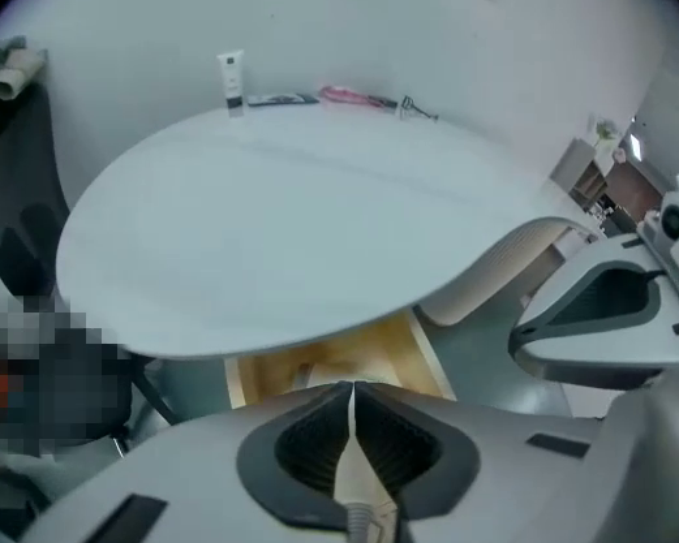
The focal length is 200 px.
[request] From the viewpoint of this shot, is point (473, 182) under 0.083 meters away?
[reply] No.
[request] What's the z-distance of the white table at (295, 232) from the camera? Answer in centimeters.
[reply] 10.3 centimeters.
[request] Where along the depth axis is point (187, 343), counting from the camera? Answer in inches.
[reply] 2.4 inches.
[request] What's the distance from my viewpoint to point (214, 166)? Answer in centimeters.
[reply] 15.8 centimeters.
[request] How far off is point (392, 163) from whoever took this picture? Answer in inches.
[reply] 7.0 inches.
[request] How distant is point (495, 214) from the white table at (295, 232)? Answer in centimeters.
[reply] 16.7 centimeters.
